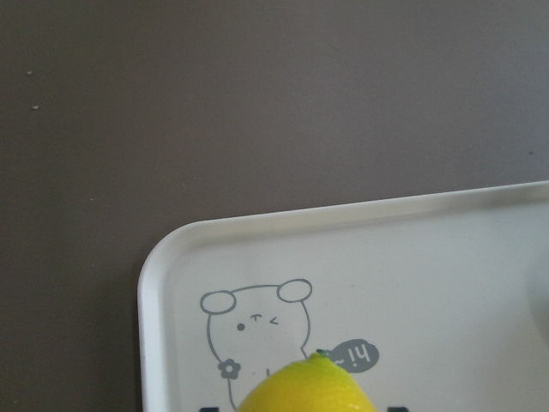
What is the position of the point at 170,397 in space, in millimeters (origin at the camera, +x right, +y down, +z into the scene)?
(-50, 91, 191)

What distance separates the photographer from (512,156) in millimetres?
265

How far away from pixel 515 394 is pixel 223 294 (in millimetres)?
164

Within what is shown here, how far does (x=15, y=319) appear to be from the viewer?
19.7cm

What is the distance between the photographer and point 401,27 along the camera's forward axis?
294 millimetres

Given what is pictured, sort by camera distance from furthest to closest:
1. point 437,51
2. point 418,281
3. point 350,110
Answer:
point 437,51 > point 350,110 > point 418,281

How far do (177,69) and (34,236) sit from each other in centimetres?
13.2

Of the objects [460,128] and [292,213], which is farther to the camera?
[460,128]

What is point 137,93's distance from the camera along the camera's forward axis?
9.81 inches

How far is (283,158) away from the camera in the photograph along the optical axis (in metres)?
0.245

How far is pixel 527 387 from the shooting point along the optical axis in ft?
0.697

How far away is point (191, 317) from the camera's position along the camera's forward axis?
0.674 ft

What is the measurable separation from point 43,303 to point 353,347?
161 mm

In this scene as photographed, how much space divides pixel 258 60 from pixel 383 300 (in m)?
0.173

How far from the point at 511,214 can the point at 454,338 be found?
89 mm

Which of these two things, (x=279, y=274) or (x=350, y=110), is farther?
(x=350, y=110)

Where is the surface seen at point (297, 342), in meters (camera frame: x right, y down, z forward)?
(0.012, 0.069, 0.207)

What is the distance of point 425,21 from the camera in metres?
0.298

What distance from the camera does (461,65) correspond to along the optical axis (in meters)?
0.287

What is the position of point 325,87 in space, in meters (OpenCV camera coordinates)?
(0.034, -0.081, 0.267)

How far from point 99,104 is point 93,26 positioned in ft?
0.202

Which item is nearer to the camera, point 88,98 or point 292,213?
point 292,213

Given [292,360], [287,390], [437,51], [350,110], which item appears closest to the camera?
[287,390]
